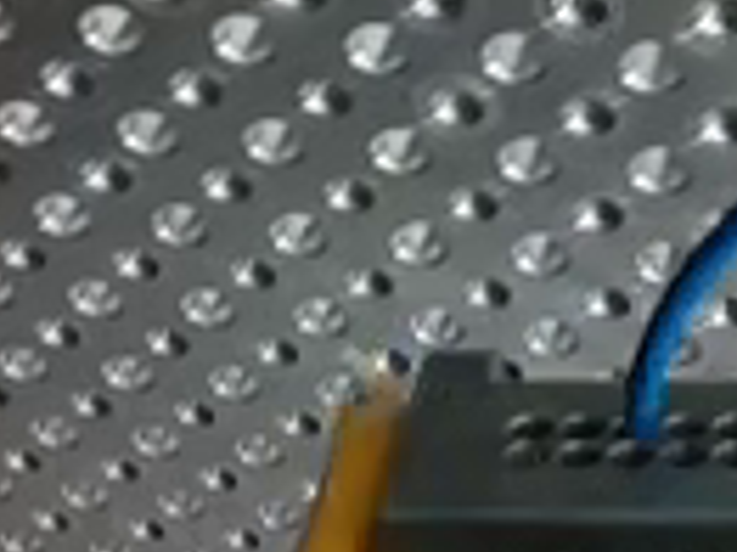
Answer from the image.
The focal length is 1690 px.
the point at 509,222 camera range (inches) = 10.4
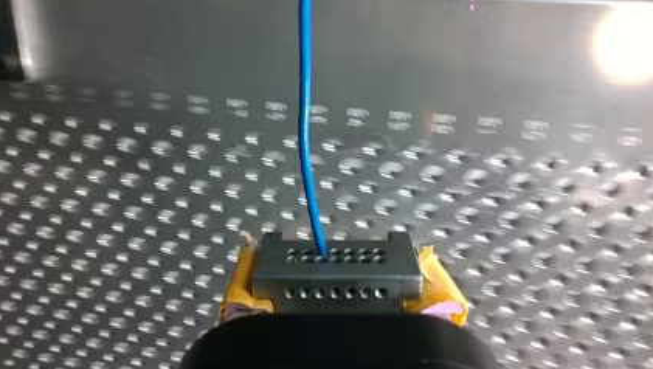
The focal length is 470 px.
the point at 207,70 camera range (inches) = 8.9
